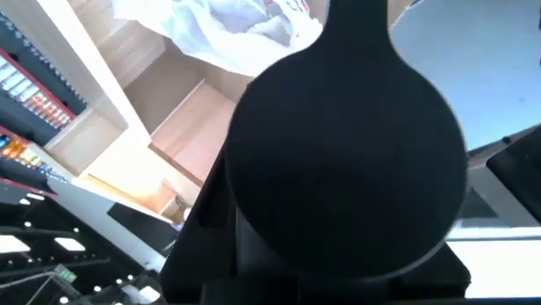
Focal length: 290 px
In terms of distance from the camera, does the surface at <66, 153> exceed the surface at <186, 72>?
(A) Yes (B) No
(B)
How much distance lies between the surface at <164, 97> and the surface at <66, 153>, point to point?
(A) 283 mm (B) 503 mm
(A)
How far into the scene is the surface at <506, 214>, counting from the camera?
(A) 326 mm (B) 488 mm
(B)
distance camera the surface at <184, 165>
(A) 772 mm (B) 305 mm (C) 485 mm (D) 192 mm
(A)
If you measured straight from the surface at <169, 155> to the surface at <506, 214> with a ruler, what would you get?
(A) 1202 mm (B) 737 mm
(B)
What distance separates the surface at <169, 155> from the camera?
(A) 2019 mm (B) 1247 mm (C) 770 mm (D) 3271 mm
(C)
